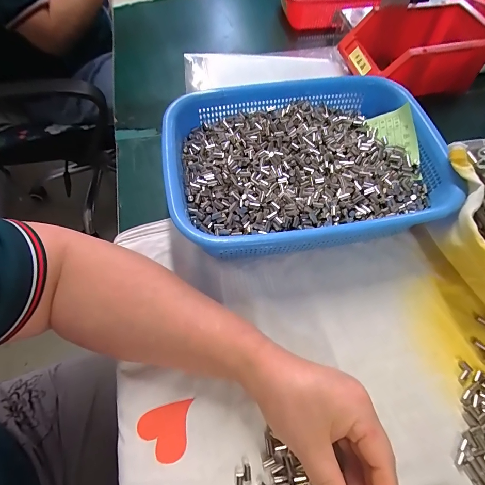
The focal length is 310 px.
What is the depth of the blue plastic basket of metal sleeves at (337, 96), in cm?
34.1
